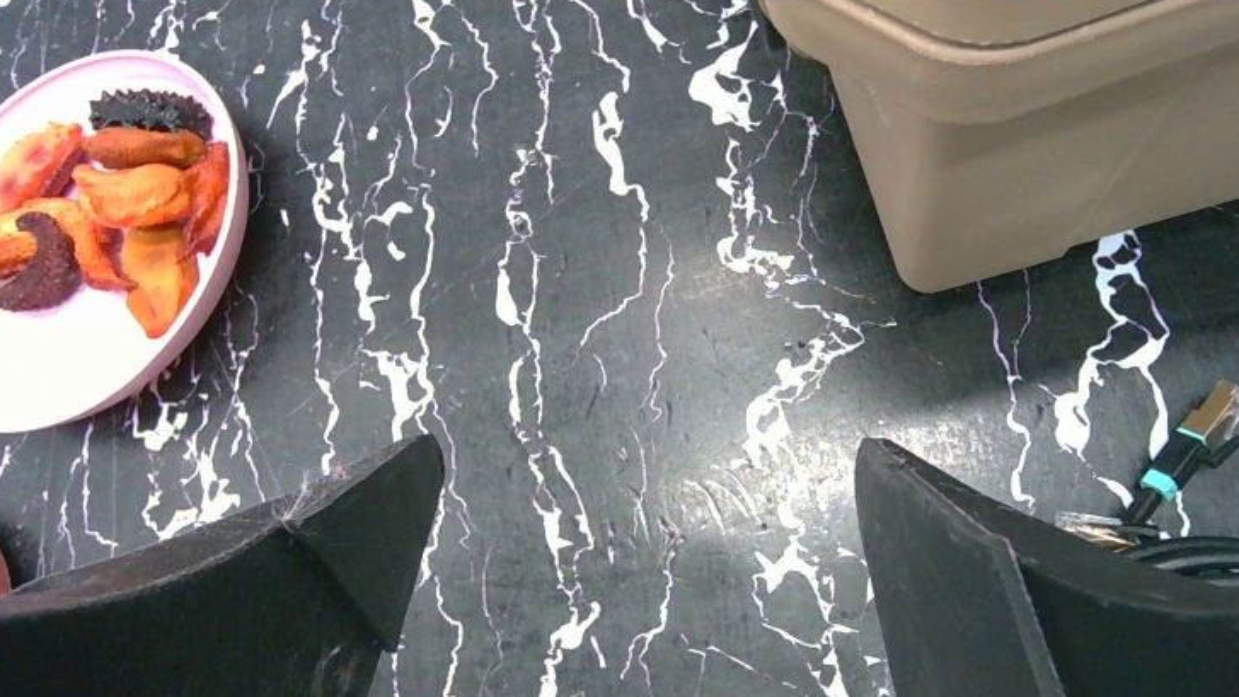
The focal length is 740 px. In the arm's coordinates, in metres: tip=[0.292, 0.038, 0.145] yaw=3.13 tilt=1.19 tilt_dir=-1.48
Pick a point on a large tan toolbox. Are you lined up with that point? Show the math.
Large tan toolbox: at (1238, 65)
Going straight down, the gripper lands at: (747, 517)
Gap right in the image ~ 0.130 m
Gap up in the image ~ 0.080 m
Image right, in the arm's axes = (cos(yaw), sin(yaw)) = (cos(3.13), sin(3.13)) = (-1.000, 0.012)
Image up, in the arm's axes = (-sin(yaw), cos(yaw)) = (-0.012, -1.000)
Move = gap right * image right + gap up * image up = 0.130 * (-1.000, 0.012) + 0.080 * (-0.012, -1.000) = (-0.131, -0.078) m
Target = tip + move = (0.292, 0.038) + (-0.131, -0.078) = (0.161, -0.040) m
Distance to move = sqrt((-0.131)**2 + (-0.078)**2) = 0.152 m
Lined up (within 0.02 m)? 0.152 >= 0.02, so no
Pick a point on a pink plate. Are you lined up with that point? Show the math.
Pink plate: at (53, 363)
Going straight down, the gripper lands at: (747, 517)
Gap right in the image ~ -0.342 m
Gap up in the image ~ 0.086 m
Image right, in the arm's axes = (cos(yaw), sin(yaw)) = (cos(3.13), sin(3.13)) = (-1.000, 0.012)
Image up, in the arm's axes = (-sin(yaw), cos(yaw)) = (-0.012, -1.000)
Move = gap right * image right + gap up * image up = -0.342 * (-1.000, 0.012) + 0.086 * (-0.012, -1.000) = (0.341, -0.090) m
Target = tip + move = (0.292, 0.038) + (0.341, -0.090) = (0.633, -0.052) m
Distance to move = sqrt(0.341**2 + (-0.090)**2) = 0.353 m
Lined up (within 0.02 m)? 0.353 >= 0.02, so no
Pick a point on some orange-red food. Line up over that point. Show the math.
Orange-red food: at (138, 198)
Going straight down, the gripper lands at: (747, 517)
Gap right in the image ~ -0.277 m
Gap up in the image ~ 0.154 m
Image right, in the arm's axes = (cos(yaw), sin(yaw)) = (cos(3.13), sin(3.13)) = (-1.000, 0.012)
Image up, in the arm's axes = (-sin(yaw), cos(yaw)) = (-0.012, -1.000)
Move = gap right * image right + gap up * image up = -0.277 * (-1.000, 0.012) + 0.154 * (-0.012, -1.000) = (0.275, -0.157) m
Target = tip + move = (0.292, 0.038) + (0.275, -0.157) = (0.567, -0.119) m
Distance to move = sqrt(0.275**2 + (-0.157)**2) = 0.317 m
Lined up before the move (within 0.02 m)? 0.317 >= 0.02, so no
